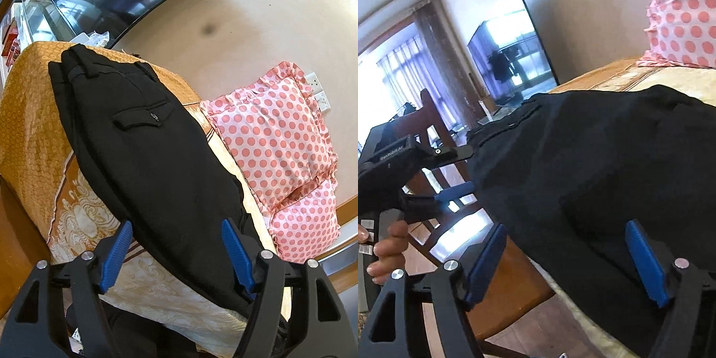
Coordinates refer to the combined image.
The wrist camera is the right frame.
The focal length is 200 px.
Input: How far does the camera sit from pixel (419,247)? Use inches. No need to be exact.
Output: Close to 25 inches.
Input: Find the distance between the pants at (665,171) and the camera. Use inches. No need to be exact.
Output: The depth is 5 inches.
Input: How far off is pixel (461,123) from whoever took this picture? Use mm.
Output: The camera is 3190 millimetres from pixel (461,123).
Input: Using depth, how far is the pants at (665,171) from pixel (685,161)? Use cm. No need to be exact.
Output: About 2 centimetres apart.
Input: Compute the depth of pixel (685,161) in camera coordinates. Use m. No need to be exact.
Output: I'd estimate 0.13 metres.
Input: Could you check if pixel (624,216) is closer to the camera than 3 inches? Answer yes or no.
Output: No.
